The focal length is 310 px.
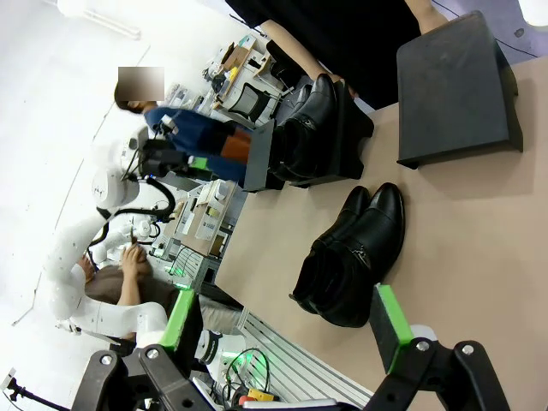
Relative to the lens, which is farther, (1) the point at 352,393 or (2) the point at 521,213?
(1) the point at 352,393

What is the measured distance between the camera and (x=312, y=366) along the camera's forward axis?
0.756m

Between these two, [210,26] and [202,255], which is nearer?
[202,255]

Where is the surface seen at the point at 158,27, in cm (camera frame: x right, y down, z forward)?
(-219.1, -347.3, 486.5)

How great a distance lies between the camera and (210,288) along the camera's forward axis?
2164 millimetres

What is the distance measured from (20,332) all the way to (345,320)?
5001 mm

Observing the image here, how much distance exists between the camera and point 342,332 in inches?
21.09

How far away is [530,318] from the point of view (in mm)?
259

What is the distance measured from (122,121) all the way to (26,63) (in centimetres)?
233.5

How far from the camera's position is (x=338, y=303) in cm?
47.3

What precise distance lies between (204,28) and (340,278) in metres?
5.755

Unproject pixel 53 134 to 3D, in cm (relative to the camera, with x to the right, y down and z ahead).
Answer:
(-373.7, -129.8, 419.4)

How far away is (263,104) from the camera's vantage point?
4054 millimetres

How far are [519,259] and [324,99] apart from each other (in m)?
0.551

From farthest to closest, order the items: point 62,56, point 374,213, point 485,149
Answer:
point 62,56 > point 374,213 > point 485,149

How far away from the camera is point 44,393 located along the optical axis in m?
2.978

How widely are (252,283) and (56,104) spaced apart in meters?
5.377

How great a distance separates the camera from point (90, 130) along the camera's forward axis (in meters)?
4.597

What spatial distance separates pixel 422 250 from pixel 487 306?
155 mm

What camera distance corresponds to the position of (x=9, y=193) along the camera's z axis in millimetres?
3695

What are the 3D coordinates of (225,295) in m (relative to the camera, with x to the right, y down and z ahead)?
(-0.359, 0.613, 2.192)

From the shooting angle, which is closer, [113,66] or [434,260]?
[434,260]

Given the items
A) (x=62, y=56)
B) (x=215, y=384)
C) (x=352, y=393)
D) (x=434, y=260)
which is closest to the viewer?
(x=434, y=260)
